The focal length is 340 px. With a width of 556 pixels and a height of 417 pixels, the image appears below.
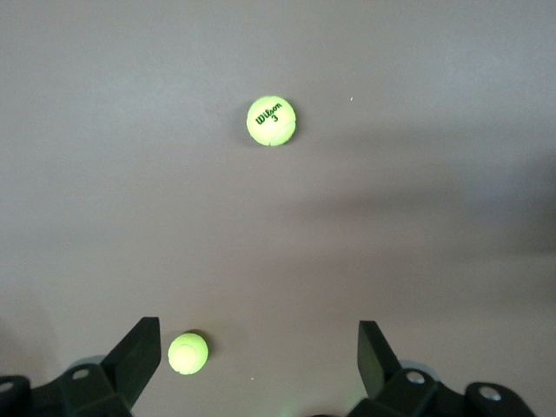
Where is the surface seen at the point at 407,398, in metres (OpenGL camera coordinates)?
(0.036, -0.053, -0.095)

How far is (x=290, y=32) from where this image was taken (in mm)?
474

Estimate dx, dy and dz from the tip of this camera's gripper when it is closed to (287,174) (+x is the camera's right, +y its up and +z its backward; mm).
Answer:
(20, 122, -366)

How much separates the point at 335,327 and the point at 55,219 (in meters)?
0.515

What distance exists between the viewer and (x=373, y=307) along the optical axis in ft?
1.951

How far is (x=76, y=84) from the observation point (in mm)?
496

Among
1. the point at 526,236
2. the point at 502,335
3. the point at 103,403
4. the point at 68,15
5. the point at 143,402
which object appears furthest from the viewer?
the point at 143,402

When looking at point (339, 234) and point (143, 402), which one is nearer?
point (339, 234)

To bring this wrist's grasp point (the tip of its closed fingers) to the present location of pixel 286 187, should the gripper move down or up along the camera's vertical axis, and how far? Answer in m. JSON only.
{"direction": "up", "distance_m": 0.102}

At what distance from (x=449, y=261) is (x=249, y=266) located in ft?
1.114

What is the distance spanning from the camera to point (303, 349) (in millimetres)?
621

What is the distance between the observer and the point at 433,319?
60.0 cm

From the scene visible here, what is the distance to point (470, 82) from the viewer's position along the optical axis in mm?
490

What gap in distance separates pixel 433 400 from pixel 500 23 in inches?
21.89

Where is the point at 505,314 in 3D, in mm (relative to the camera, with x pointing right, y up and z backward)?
(402, -184, -597)

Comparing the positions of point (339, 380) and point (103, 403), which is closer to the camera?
point (103, 403)

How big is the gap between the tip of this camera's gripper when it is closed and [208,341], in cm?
50.2

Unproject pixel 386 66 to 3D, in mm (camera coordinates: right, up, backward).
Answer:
(153, 211, -485)

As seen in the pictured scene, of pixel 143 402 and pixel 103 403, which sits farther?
pixel 143 402

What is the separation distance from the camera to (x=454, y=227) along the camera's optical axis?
0.552 m

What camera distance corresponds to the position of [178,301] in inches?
23.43

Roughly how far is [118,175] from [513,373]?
0.795m

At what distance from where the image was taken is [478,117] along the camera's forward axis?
0.504m

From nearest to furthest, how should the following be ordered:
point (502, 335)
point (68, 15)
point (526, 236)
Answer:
point (68, 15) < point (526, 236) < point (502, 335)

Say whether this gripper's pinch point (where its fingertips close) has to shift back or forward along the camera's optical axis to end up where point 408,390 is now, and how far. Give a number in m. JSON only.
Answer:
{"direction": "back", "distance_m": 0.066}

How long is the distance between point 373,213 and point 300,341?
0.271 m

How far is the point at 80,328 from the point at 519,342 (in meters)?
0.808
